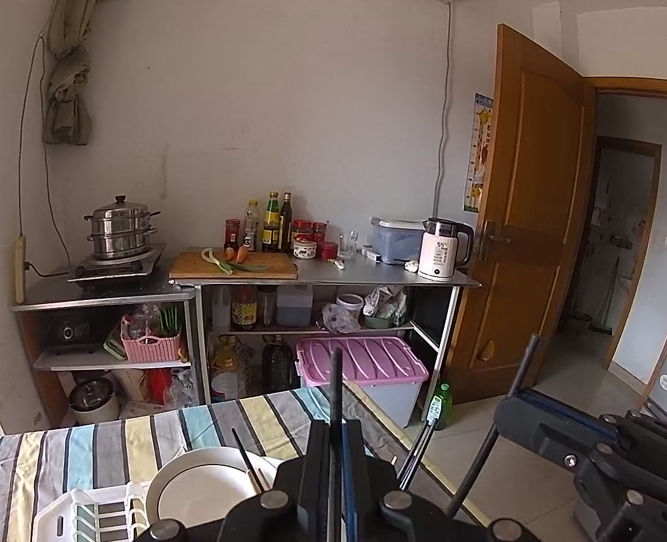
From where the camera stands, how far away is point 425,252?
1.37 m

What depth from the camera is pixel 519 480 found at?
1.20 meters

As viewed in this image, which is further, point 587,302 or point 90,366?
point 587,302

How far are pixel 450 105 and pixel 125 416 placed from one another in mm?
2141

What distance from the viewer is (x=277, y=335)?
5.285 ft

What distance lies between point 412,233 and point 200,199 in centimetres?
93.1

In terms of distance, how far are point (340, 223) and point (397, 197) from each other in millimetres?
317

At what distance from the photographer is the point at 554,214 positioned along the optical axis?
1.56 m

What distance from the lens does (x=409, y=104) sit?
1584 mm

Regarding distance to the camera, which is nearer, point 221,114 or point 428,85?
point 221,114

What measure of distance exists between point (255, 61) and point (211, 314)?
1151 millimetres

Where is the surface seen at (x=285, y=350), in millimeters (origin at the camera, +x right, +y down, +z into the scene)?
(-226, 373, 1623)

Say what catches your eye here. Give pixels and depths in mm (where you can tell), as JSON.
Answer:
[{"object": "black chopstick", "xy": [335, 455]}, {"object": "white electric kettle", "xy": [443, 248], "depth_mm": 1325}, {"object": "white dish rack", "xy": [55, 535]}, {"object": "white bowl", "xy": [202, 492], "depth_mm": 308}]

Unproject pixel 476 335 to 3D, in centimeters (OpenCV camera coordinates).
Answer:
(70.5, 29.6, 161.0)

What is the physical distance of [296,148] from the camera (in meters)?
1.52

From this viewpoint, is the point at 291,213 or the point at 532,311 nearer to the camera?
the point at 291,213

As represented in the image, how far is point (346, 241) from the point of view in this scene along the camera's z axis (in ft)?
5.22

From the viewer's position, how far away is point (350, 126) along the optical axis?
1.55 m
